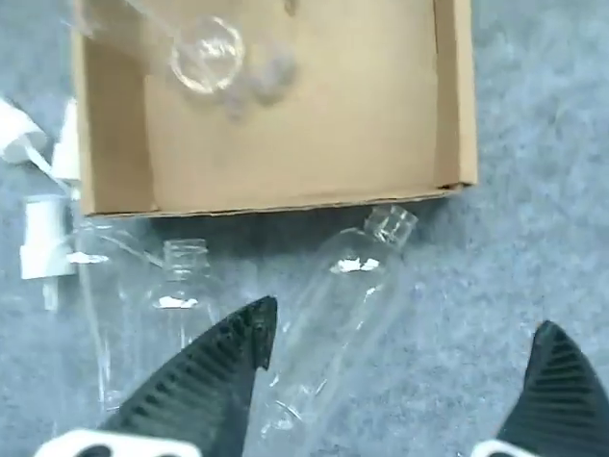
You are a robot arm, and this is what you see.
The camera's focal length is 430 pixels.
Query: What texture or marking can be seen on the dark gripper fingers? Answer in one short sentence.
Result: The fingers have a row of ridges along them.
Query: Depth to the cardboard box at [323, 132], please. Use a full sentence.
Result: In camera coordinates, the cardboard box at [323, 132] has a depth of 19.7 centimetres.
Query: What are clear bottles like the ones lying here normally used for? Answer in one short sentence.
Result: They are normally used to hold liquids.
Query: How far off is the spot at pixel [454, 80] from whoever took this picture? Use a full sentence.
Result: The range from the camera to the spot at pixel [454, 80] is 14.8 centimetres.
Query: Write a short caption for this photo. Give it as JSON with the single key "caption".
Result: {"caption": "A gripper above clear bottles, white pump tops and an open box"}
